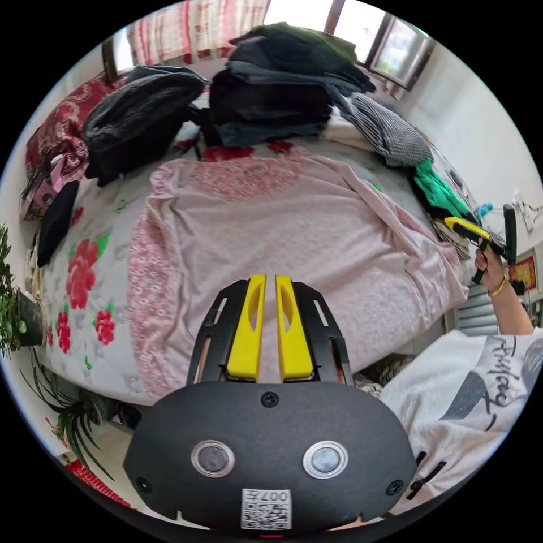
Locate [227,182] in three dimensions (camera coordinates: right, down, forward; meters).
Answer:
(-0.111, -0.217, 0.326)

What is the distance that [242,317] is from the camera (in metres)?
0.085

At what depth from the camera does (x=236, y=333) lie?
76 millimetres

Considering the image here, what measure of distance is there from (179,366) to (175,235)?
0.238 m

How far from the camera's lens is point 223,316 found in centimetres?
8.3

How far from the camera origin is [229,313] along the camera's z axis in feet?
0.279

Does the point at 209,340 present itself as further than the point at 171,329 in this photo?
No

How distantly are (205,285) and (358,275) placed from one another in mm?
296

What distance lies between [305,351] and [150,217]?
15.07 inches

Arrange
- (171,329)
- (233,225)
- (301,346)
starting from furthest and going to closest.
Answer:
(233,225), (171,329), (301,346)

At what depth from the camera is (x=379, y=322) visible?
10.68 inches

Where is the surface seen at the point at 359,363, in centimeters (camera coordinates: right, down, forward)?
(16.4, 17.1, 25.2)

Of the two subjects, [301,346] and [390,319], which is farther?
[390,319]

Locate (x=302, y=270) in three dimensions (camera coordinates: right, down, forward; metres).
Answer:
(0.051, -0.009, 0.292)

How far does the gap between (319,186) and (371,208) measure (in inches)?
5.47

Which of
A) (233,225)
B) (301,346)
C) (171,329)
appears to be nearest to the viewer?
(301,346)

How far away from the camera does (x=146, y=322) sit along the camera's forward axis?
214 millimetres

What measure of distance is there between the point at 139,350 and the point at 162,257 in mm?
178

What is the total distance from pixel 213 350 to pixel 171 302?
238 millimetres

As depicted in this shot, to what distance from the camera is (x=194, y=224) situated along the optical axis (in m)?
0.292

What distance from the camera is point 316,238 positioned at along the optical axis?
12.21 inches

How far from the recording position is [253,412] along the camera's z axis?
4.2cm
